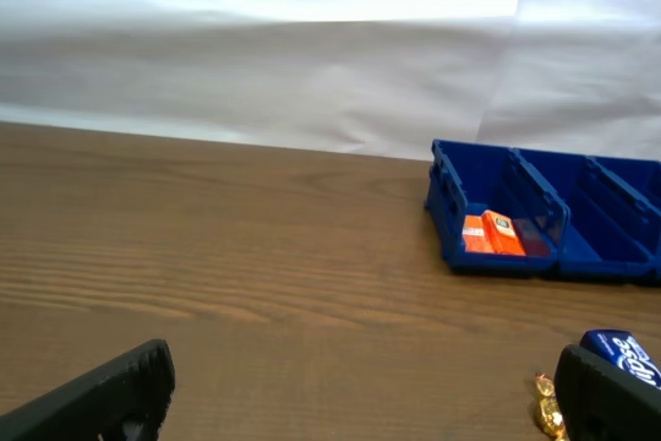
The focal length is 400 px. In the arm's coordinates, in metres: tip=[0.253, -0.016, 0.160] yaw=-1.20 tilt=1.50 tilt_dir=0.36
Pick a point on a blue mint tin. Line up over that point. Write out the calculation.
Blue mint tin: pixel (629, 360)
Going straight down, the gripper lands: below the picture
Gap right in the picture ≈ 0.208 m
Gap up in the picture ≈ 0.143 m
Picture right, in the arm's axes = (cos(yaw), sin(yaw)) = (cos(-1.20), sin(-1.20)) = (0.362, -0.932)
Picture up, in the arm's axes = (-sin(yaw), cos(yaw)) = (0.932, 0.362)
Move = gap right · picture right + gap up · picture up = 0.208 · (0.362, -0.932) + 0.143 · (0.932, 0.362) = (0.209, -0.142) m
Goal = tip + move = (0.253, -0.016) + (0.209, -0.142) = (0.462, -0.158) m
Distance to move = √(0.209² + (-0.142)²) = 0.253 m
Lined up before moving (within 0.02 m)? 0.253 ≥ 0.02, so no
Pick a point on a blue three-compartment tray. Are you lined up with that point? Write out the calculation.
Blue three-compartment tray: pixel (448, 210)
Going straight down, the gripper lands: below the picture
Gap right in the picture ≈ 0.087 m
Gap up in the picture ≈ 0.291 m
Picture right, in the arm's axes = (cos(yaw), sin(yaw)) = (cos(-1.20), sin(-1.20)) = (0.362, -0.932)
Picture up, in the arm's axes = (-sin(yaw), cos(yaw)) = (0.932, 0.362)
Move = gap right · picture right + gap up · picture up = 0.087 · (0.362, -0.932) + 0.291 · (0.932, 0.362) = (0.303, 0.024) m
Goal = tip + move = (0.253, -0.016) + (0.303, 0.024) = (0.556, 0.008) m
Distance to move = √(0.303² + 0.024²) = 0.304 m
Lined up (within 0.02 m)? 0.304 ≥ 0.02, so no
